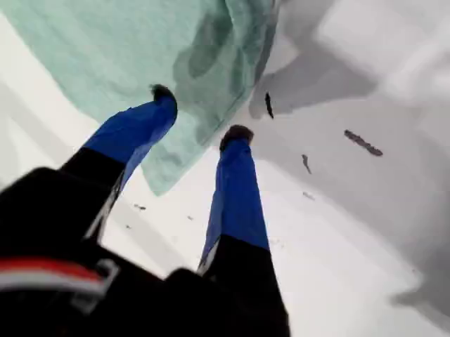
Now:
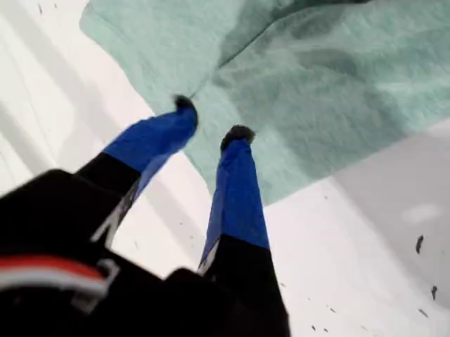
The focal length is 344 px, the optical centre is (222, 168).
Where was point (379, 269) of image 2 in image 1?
[288, 204]
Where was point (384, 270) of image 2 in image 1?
[294, 204]
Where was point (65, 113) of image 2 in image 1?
out of view
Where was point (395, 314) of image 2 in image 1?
[329, 255]
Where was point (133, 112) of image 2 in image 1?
[19, 110]
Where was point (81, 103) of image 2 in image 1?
out of view
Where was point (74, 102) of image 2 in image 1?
out of view
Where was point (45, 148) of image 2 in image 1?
out of view
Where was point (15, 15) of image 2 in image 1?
out of view
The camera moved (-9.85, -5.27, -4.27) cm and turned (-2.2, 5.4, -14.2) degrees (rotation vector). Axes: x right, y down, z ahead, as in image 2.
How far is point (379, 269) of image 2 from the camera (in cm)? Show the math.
In image 1: (288, 204)
Lens distortion: small
With the camera's turn undone = (288, 204) rotated by (2.2, -5.4, 14.2) degrees = (246, 201)
Disparity in x = 246 − 379 = -133 px
Pixels from centre = 246 − 222 = 24 px
Depth = (focal length × move right − pixels from centre × move ahead) / disparity = (344 × (-9.85) − 24 × (-4.27)) / (-133) = (-3388.4 − (-102.48)) / (-133) = -3285.92 / (-133) = 24.7 cm
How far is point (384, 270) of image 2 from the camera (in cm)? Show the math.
In image 1: (294, 204)
Lens distortion: small
With the camera's turn undone = (294, 204) rotated by (2.2, -5.4, 14.2) degrees = (252, 203)
Disparity in x = 252 − 384 = -132 px
Pixels from centre = 252 − 222 = 30 px
Depth = (focal length × move right − pixels from centre × move ahead) / disparity = (344 × (-9.85) − 30 × (-4.27)) / (-132) = (-3388.4 − (-128.1)) / (-132) = -3260.3 / (-132) = 24.7 cm
